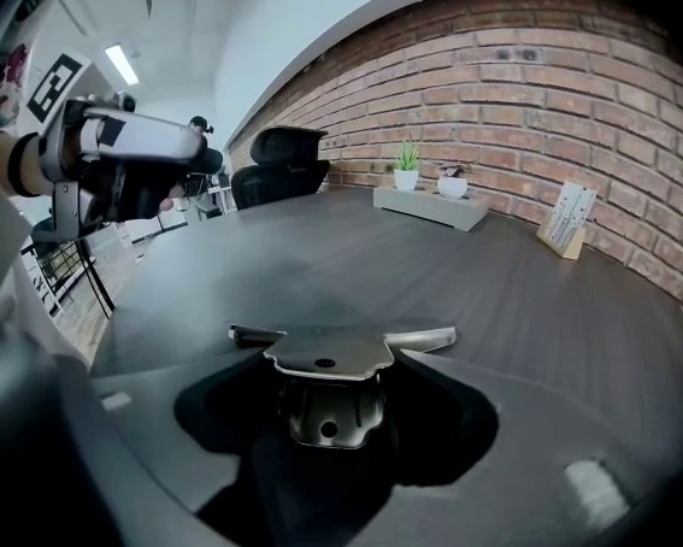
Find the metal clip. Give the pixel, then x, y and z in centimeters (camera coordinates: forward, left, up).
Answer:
(328, 356), at (9.6, 0.7, -4.6)

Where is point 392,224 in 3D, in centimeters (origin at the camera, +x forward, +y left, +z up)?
(34.1, -9.9, 9.4)

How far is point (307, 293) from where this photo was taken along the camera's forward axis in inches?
7.22

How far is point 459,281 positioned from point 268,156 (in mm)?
715

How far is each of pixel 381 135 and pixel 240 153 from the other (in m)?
2.64

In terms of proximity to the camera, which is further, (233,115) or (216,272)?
(233,115)

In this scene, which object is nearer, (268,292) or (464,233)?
(268,292)

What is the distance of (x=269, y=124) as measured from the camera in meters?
1.22

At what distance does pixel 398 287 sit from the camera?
18.6 cm

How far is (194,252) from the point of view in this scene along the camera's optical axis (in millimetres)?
280

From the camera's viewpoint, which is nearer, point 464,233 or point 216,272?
point 216,272

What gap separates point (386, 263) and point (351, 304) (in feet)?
0.28

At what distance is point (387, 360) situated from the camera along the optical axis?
0.09 m

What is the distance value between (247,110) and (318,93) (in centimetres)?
101.3

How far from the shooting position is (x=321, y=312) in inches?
6.34

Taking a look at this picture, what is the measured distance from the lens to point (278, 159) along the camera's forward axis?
601 millimetres

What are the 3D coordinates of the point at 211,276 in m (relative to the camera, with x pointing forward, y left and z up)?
(0.213, 0.175, -0.006)

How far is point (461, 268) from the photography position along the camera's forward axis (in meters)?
0.21
